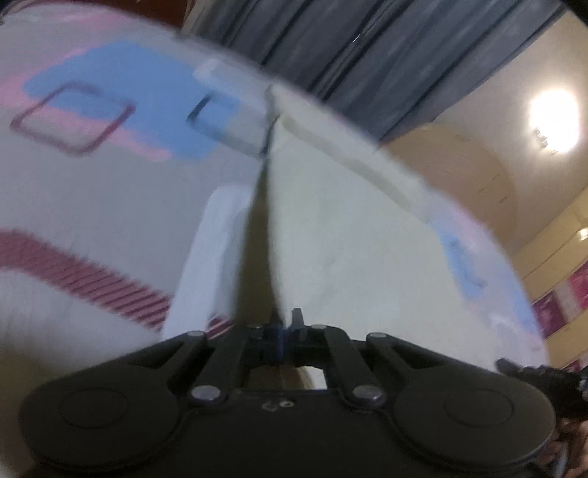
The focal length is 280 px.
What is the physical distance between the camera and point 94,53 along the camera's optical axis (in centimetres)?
22.0

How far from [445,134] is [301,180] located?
5.209 feet

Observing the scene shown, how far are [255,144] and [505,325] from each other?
66.1cm

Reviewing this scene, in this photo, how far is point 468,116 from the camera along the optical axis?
1.276m

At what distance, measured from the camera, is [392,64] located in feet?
3.543

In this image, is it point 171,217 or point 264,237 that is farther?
point 264,237

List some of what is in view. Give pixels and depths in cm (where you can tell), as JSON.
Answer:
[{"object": "cream-white garment", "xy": [353, 235]}, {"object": "patterned bed sheet", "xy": [110, 206], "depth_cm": 14.6}, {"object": "bright lamp", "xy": [553, 118]}]

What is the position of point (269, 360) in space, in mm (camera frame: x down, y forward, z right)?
(44, 105, -7)

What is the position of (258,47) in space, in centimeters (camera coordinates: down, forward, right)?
(-96.4, 103.9, -13.9)

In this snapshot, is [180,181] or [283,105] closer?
[180,181]

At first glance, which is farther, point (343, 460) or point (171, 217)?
point (171, 217)

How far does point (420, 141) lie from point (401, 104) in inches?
11.67

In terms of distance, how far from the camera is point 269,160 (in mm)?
282

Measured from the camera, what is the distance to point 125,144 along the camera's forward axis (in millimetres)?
181

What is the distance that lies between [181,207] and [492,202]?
230.6 cm

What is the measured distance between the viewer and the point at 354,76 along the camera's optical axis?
115.2 centimetres

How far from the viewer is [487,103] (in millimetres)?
1191

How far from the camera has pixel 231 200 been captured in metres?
0.214
